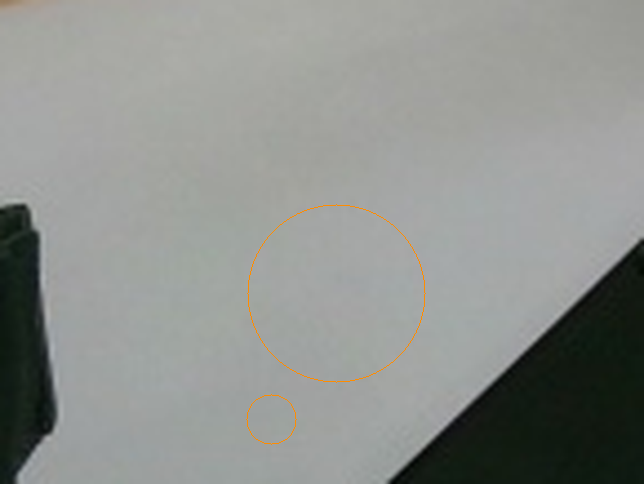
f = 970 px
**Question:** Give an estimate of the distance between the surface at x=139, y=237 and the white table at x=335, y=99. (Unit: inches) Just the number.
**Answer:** 3.4

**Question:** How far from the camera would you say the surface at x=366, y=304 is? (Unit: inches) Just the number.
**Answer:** 9.9

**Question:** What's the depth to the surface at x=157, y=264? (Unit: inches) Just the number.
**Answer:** 10.6

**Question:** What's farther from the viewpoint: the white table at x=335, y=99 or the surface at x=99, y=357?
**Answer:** white table at x=335, y=99

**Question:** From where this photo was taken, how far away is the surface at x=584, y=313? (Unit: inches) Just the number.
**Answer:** 9.0

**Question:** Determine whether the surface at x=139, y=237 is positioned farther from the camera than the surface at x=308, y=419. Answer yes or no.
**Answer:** Yes.

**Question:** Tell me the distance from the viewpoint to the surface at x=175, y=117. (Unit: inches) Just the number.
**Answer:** 12.6

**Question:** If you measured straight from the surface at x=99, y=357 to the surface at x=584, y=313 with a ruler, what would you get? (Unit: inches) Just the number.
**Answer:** 4.7

